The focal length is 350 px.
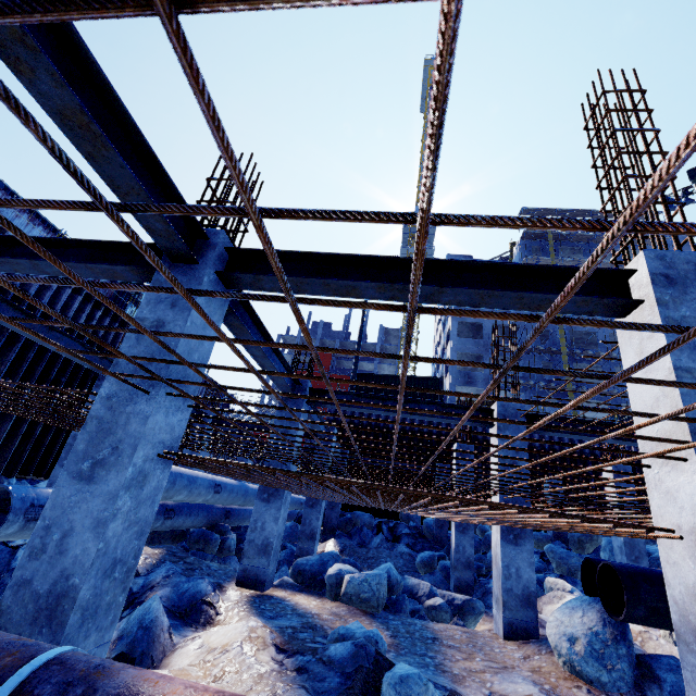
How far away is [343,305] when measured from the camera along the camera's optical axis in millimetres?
1374

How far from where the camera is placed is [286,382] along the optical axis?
729cm

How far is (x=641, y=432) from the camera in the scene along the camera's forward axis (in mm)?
3180

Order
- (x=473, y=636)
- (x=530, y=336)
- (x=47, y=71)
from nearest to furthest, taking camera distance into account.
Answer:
(x=530, y=336) < (x=47, y=71) < (x=473, y=636)

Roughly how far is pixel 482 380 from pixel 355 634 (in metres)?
35.9

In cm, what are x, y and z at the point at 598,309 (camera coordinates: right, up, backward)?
(253, 39, -351)

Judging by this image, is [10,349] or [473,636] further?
[10,349]

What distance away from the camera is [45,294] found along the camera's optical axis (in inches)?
457

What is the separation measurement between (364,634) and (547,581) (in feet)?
25.6

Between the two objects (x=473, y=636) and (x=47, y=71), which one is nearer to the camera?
(x=47, y=71)

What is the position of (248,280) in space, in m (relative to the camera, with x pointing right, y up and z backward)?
(-1.14, 0.78, -3.99)

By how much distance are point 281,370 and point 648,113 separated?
6.85 meters

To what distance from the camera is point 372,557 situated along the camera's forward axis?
13484 millimetres

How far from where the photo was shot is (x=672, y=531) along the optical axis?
2.70m

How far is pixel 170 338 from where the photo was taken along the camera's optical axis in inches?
137

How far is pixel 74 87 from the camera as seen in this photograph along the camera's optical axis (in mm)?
2463

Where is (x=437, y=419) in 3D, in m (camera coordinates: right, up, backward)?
(2.07, -1.65, -8.05)

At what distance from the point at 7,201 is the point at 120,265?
3.46 m

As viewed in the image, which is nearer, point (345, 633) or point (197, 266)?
point (197, 266)

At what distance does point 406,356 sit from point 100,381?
1010 cm

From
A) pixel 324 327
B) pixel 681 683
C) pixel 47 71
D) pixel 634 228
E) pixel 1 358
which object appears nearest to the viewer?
pixel 634 228

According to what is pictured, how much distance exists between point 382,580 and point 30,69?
26.9 feet

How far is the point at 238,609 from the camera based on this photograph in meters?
5.78
